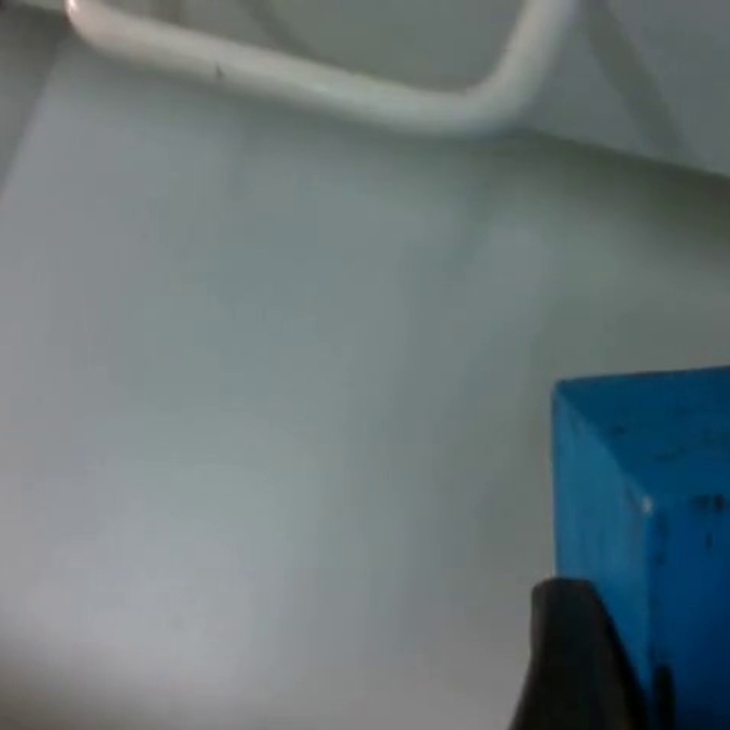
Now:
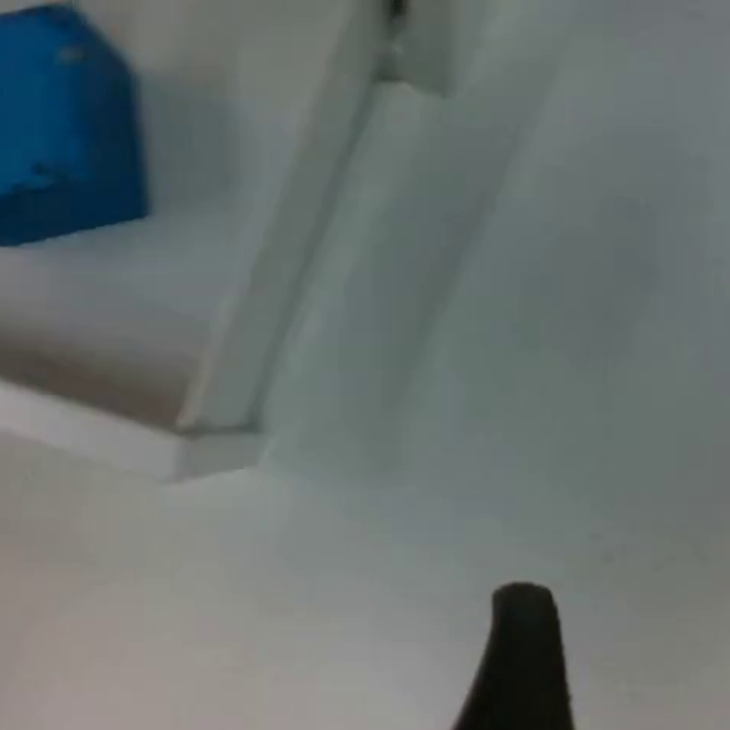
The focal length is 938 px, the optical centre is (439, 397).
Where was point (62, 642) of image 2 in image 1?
out of view
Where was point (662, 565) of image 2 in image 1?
out of view
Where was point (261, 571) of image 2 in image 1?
out of view
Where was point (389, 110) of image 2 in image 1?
out of view
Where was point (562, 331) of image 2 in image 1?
out of view
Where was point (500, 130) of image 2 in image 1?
out of view
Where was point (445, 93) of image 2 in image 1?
out of view
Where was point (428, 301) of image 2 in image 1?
out of view
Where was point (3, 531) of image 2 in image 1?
out of view
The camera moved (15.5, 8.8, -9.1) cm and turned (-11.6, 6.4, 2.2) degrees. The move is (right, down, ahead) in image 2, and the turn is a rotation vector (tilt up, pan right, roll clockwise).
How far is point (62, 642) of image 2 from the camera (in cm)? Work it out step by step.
In image 1: out of view, so can't triangulate
Depth by eye: about 29.6 cm
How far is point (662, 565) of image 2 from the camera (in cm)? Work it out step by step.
In image 1: out of view, so can't triangulate
Depth by eye: about 29.4 cm
